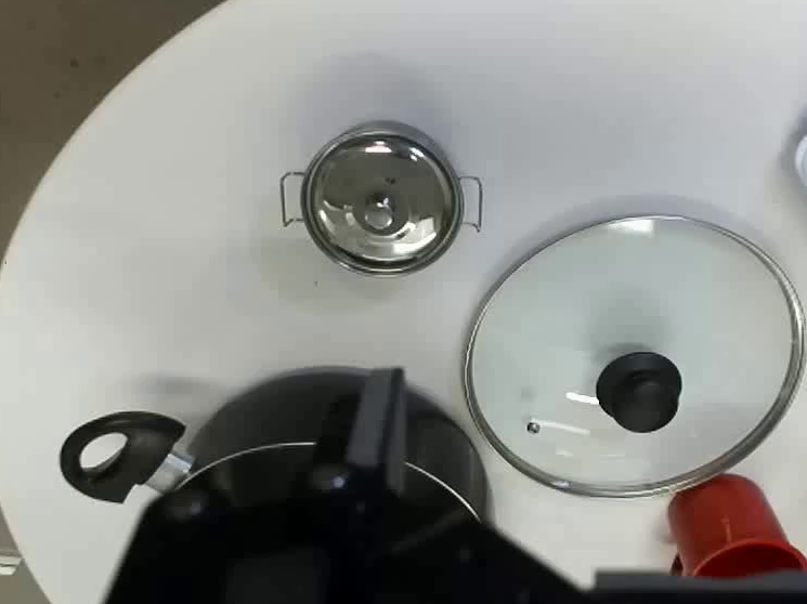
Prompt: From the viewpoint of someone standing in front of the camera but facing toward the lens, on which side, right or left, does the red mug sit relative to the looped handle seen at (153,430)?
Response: left

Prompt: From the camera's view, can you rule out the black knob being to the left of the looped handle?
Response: yes

